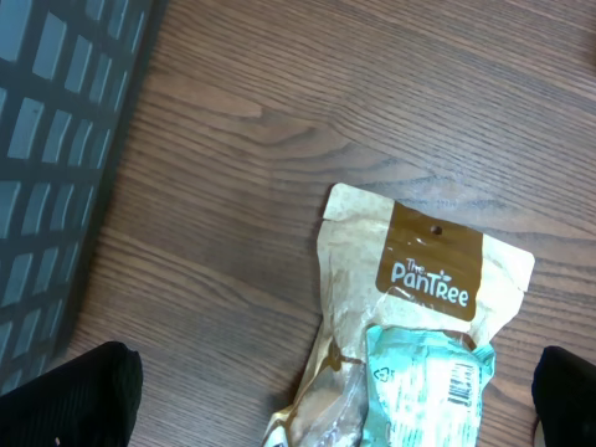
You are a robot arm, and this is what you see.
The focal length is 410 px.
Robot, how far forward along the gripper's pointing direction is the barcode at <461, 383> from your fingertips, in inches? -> 4.0 in forward.
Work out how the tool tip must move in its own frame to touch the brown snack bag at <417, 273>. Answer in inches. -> Shift 2.2 in right, 2.7 in down and 5.8 in forward.
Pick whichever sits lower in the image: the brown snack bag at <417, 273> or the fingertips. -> The fingertips are lower in the image.
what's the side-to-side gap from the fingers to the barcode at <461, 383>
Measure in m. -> 0.078 m right or so.
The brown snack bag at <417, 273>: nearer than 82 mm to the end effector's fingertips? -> No.
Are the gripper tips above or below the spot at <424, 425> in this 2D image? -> The gripper tips appear above the spot at <424, 425> in the 2D image.
